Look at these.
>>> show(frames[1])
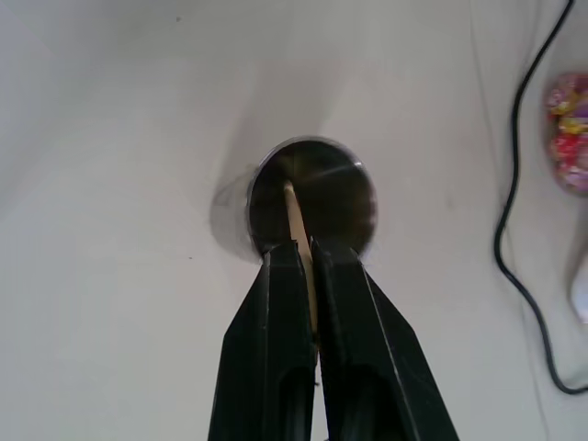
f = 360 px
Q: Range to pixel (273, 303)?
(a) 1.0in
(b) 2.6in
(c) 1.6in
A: (b) 2.6in
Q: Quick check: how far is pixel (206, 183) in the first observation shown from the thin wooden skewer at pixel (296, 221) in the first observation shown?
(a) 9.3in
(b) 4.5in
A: (b) 4.5in
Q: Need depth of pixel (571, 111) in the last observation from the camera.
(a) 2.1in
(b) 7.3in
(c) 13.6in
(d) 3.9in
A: (c) 13.6in
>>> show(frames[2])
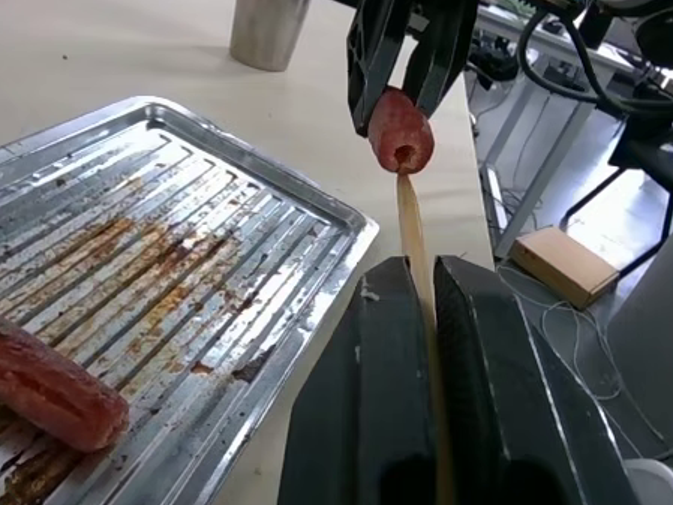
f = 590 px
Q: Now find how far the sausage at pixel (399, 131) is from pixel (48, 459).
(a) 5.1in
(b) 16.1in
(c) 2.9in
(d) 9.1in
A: (a) 5.1in
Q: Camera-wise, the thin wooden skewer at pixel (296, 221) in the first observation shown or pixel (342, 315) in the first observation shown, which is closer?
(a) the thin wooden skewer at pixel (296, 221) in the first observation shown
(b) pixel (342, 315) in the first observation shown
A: (b) pixel (342, 315) in the first observation shown
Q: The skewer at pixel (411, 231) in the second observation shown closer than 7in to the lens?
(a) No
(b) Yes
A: (b) Yes
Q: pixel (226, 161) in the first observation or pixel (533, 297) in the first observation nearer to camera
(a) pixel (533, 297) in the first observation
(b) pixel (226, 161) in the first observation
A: (b) pixel (226, 161) in the first observation
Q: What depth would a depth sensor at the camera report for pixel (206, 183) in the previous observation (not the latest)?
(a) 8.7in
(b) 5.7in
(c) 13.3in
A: (a) 8.7in
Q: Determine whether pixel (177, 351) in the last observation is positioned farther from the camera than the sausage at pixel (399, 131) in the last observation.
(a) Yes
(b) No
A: (a) Yes
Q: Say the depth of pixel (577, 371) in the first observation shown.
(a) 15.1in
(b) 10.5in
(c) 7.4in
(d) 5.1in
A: (a) 15.1in
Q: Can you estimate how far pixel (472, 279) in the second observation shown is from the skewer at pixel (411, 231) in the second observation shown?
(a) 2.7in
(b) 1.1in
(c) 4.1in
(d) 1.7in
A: (d) 1.7in
